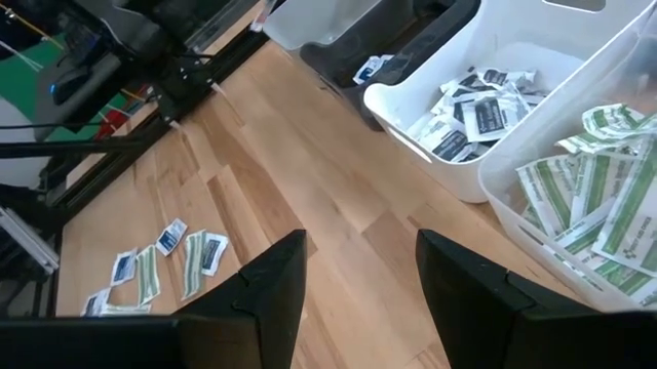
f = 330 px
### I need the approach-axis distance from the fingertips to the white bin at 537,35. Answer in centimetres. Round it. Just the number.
27

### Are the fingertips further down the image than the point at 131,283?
no

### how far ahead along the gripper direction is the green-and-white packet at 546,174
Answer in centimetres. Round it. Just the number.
13

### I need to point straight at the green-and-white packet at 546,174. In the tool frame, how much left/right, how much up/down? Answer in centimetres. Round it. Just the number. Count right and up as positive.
[+14, -2]

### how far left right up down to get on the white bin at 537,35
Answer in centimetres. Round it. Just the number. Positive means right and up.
[+20, +8]

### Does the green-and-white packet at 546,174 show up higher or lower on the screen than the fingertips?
higher

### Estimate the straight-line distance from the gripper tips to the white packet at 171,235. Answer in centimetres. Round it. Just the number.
44

